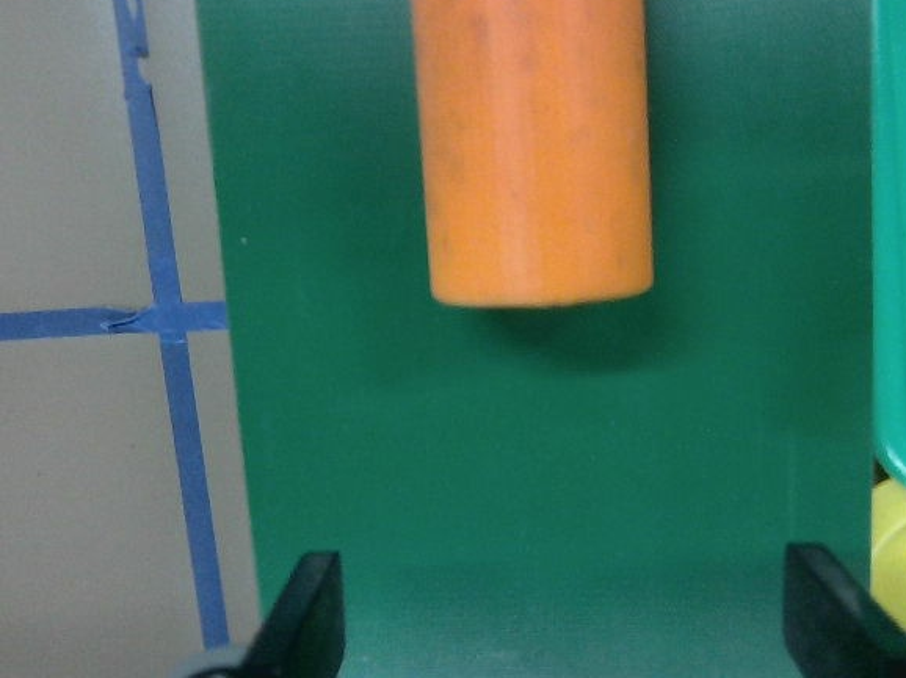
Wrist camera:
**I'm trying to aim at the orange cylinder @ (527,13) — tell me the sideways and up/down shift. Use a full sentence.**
For the TCP to aim directly at the orange cylinder @ (527,13), the required in-plane correction is 0.008 m to the left and 0.109 m up.

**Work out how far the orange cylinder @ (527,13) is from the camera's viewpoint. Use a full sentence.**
From where the picture was taken, the orange cylinder @ (527,13) is about 0.119 m away.

